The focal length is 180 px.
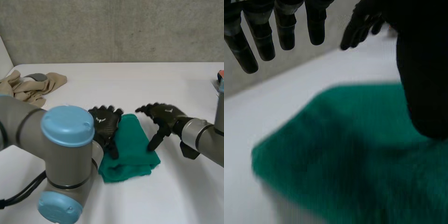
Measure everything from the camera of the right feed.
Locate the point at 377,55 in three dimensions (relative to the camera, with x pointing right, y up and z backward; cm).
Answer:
(11.5, 15.7, -51.8)

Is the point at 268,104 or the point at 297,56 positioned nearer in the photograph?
the point at 268,104

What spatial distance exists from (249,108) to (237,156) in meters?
0.206

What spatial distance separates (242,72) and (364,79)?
45.7cm

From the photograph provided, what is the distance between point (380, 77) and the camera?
0.371m

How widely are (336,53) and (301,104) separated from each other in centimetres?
43.3

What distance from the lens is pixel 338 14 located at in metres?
0.772

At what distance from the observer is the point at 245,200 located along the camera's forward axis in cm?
18.8

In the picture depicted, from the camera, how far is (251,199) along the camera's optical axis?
188 mm

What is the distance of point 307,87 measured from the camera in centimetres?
44.7

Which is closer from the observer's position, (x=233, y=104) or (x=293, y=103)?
(x=293, y=103)

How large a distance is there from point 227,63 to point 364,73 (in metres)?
0.461

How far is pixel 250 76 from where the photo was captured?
0.638 m

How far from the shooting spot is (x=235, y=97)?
0.585 metres

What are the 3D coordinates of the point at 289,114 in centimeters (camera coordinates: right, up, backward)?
(-8.8, -0.5, -34.1)

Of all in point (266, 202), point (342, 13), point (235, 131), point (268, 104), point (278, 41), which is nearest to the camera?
point (266, 202)

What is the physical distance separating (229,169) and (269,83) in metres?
0.429

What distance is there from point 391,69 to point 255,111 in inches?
12.28

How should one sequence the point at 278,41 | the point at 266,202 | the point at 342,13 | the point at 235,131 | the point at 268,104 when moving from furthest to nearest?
the point at 342,13
the point at 278,41
the point at 268,104
the point at 235,131
the point at 266,202

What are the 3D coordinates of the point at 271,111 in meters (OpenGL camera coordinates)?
(-0.137, 0.001, -0.379)

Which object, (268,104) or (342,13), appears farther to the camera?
(342,13)

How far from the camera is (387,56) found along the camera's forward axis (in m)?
0.483

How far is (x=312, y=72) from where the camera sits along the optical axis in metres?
0.564
